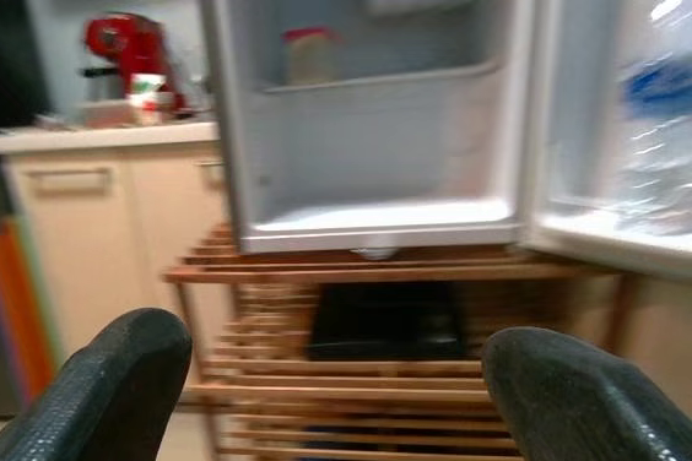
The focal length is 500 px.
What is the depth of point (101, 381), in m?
0.068
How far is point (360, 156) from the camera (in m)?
0.819
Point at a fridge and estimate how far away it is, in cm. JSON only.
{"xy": [461, 128], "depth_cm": 78.1}
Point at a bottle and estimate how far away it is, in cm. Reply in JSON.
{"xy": [655, 190], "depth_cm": 41.4}
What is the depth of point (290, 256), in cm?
70.4
